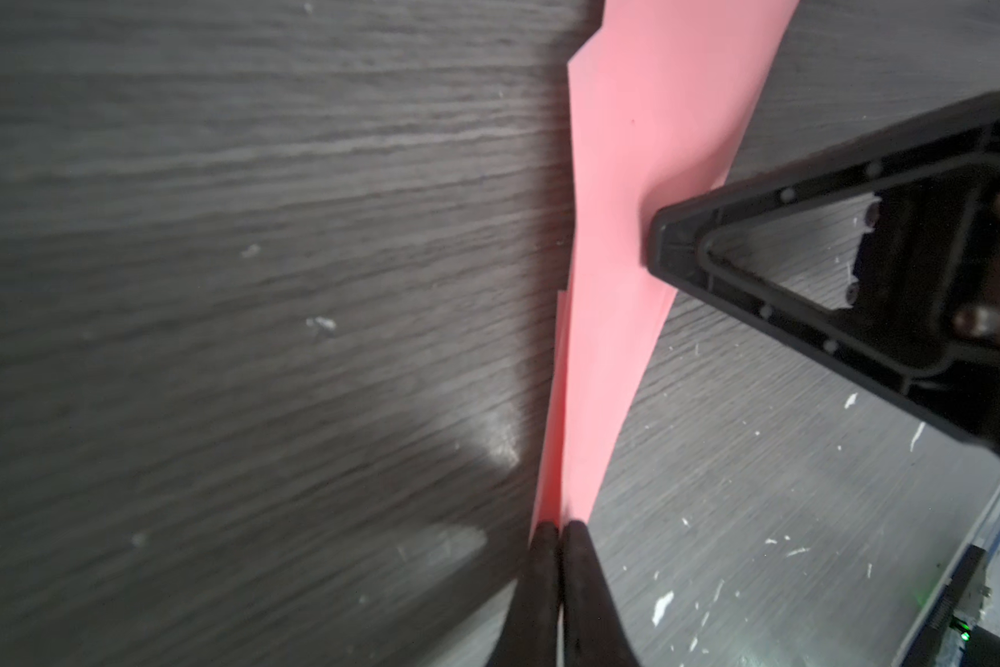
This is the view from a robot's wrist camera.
wrist frame vert delta from the gripper axis to the paper at (670, 69) - up 10 cm
gripper advance to level with the paper at (670, 69) - 5 cm
the paper at (670, 69) horizontal side vs hand - right
